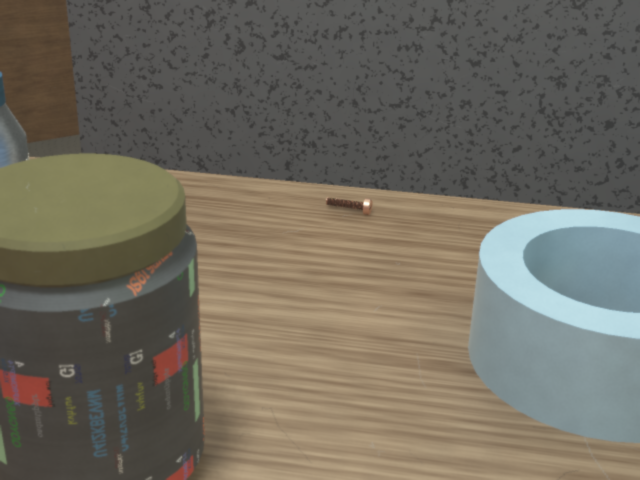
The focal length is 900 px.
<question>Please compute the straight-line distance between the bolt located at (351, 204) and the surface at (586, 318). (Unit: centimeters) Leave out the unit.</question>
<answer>21.1</answer>
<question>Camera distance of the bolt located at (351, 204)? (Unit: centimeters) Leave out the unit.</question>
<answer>53.0</answer>
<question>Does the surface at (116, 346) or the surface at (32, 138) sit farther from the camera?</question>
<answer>surface at (32, 138)</answer>
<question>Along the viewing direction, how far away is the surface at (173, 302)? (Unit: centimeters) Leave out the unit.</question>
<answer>28.4</answer>
